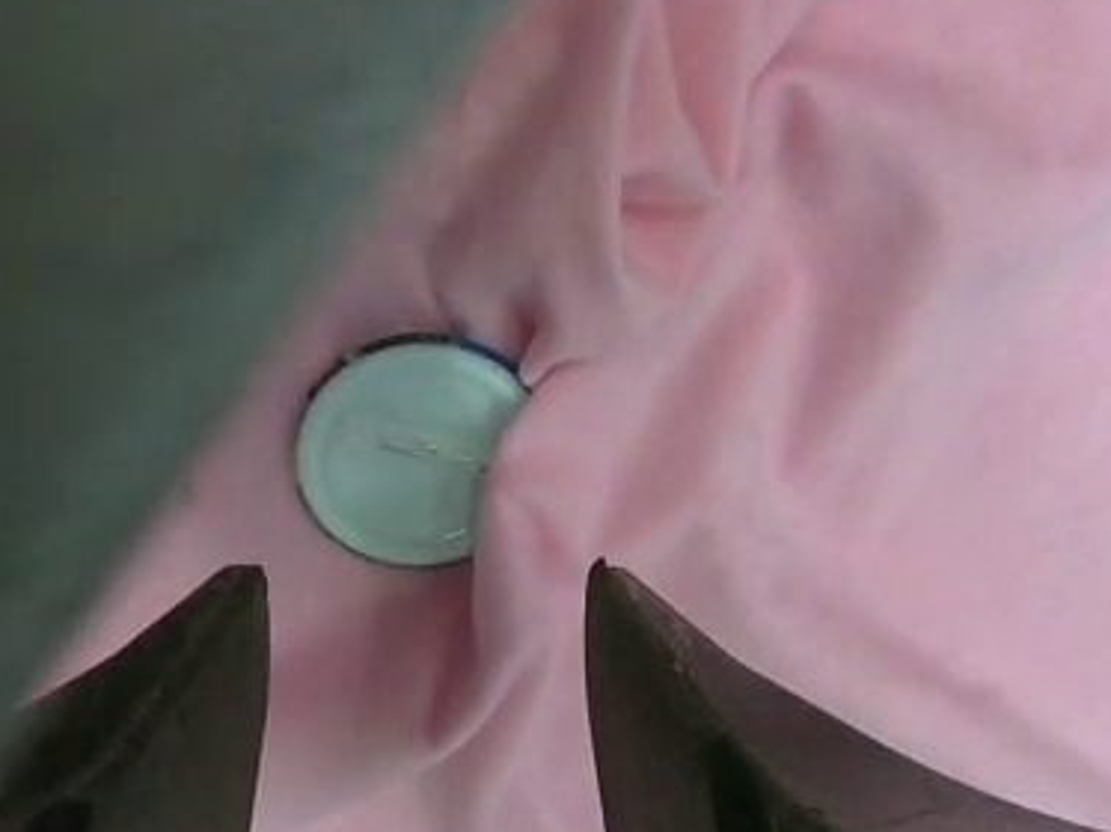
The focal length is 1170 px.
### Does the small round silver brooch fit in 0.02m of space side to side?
no

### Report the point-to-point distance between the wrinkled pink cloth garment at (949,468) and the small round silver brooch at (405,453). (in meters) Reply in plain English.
In the real scene, the wrinkled pink cloth garment and the small round silver brooch are separated by 0.10m, point to point.

